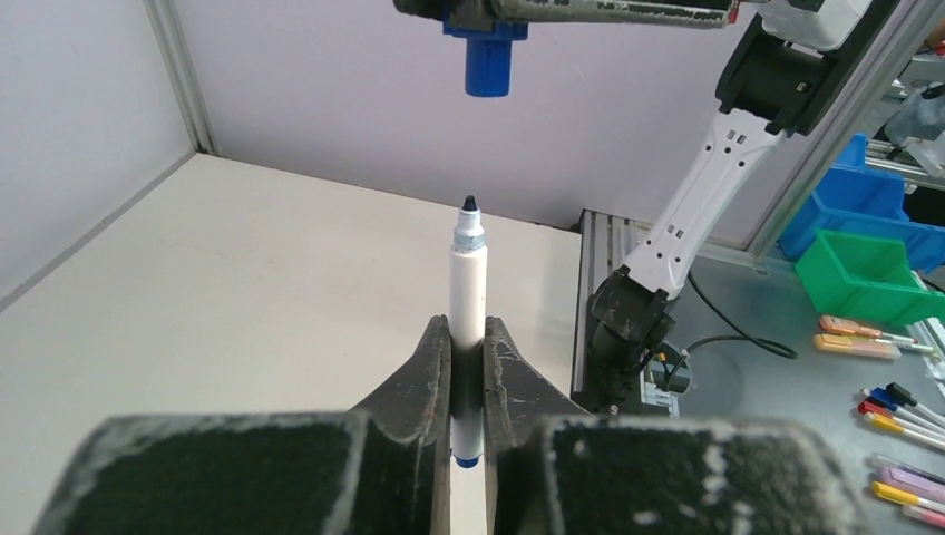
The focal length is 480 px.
Prompt: The thin white plastic marker pen @ column 467, row 251: nearer than 2 centimeters to the end effector's fingertips?
Response: no

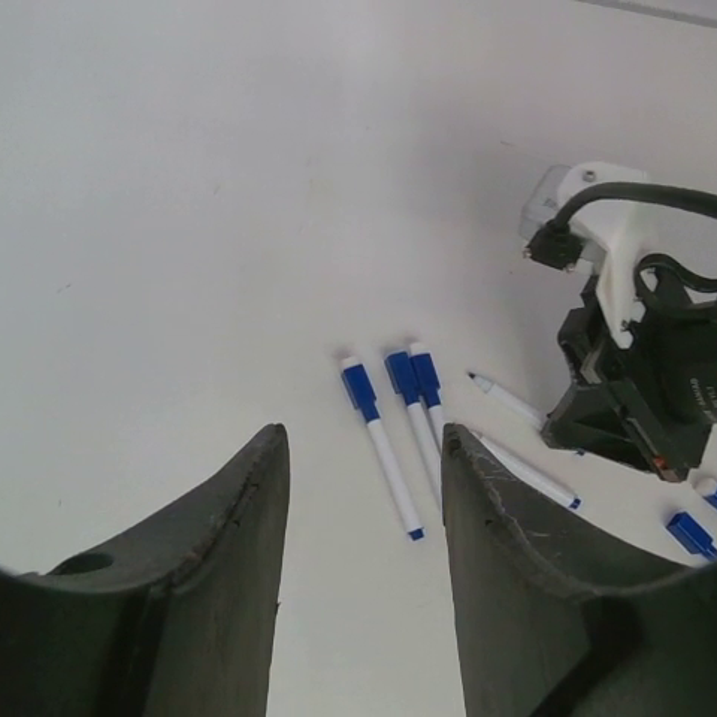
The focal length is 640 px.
Prompt: The white pen @ column 362, row 395: nearer than 18 centimeters to the end effector's fingertips?
Response: no

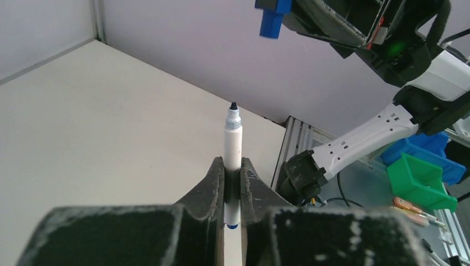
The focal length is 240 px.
Prompt: The thin white plastic marker pen: nearer than 2 centimeters to the end effector's fingertips?
Response: no

